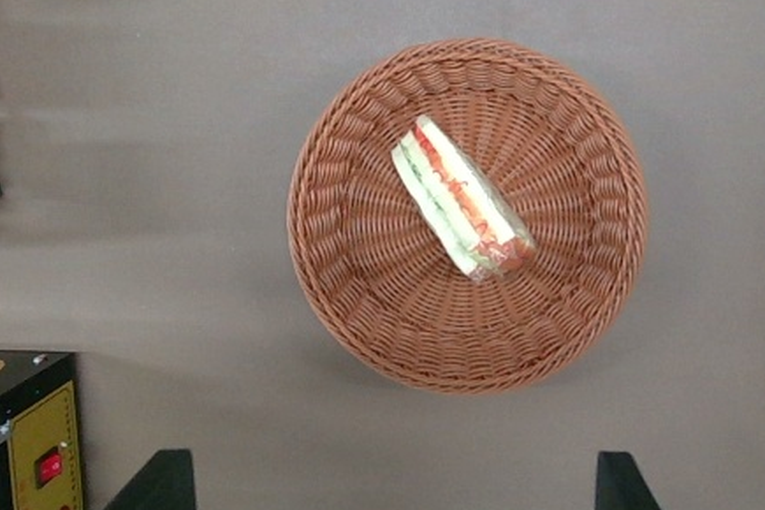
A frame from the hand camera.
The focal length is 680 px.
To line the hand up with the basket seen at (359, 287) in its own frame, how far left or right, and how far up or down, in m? 0.067m to the left, then 0.060m down
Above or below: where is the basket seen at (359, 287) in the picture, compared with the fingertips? above
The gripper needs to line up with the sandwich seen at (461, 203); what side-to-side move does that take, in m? 0.021m to the right
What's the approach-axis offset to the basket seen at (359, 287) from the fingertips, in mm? 439mm
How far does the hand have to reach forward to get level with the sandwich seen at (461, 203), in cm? 34.5cm
